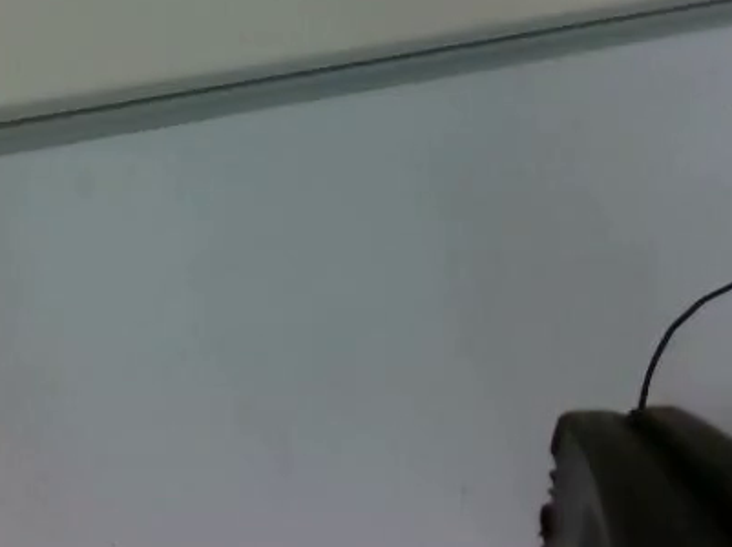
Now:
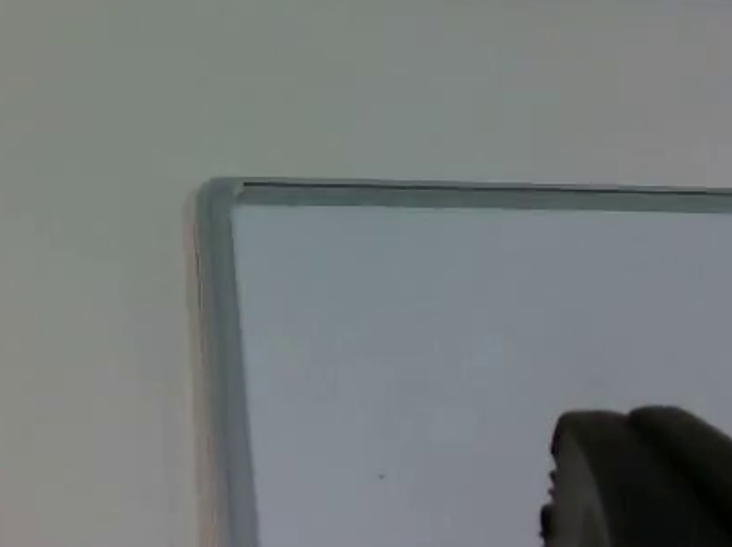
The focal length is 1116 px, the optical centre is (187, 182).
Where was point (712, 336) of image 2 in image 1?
[463, 255]
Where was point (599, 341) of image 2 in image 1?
[320, 303]
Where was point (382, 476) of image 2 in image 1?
out of view
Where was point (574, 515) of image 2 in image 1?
on the gripper
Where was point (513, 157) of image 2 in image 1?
[188, 15]
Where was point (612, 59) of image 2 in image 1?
out of view
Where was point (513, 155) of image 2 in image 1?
[188, 12]
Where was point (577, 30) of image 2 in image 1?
out of view
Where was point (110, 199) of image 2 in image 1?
out of view
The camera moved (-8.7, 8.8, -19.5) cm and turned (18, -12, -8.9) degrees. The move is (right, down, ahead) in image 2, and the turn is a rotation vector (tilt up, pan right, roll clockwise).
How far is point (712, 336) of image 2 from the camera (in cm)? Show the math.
Same point in image 1: (463, 255)
Lens distortion: small
Corrected for the turn = (463, 255) rotated by (-18, 12, 8.9) degrees = (718, 721)
Disparity in y = 721 - 336 = 385 px
Pixels from centre = 721 - 182 = 539 px
Depth = (focal length · move down - pixels from centre · move ahead) / disparity = (1116 · 8.8 - 539 · (-19.5)) / 385 = (9820.8 - (-10510.5)) / 385 = 20331.3 / 385 = 52.8 cm
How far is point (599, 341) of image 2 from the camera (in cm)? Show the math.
Same point in image 1: (320, 303)
Lens distortion: small
Corrected for the turn = (320, 303) rotated by (-18, 12, 8.9) degrees = (539, 742)
Disparity in y = 742 - 341 = 401 px
Pixels from centre = 742 - 182 = 560 px
Depth = (focal length · move down - pixels from centre · move ahead) / disparity = (1116 · 8.8 - 560 · (-19.5)) / 401 = (9820.8 - (-10920)) / 401 = 20740.8 / 401 = 51.7 cm
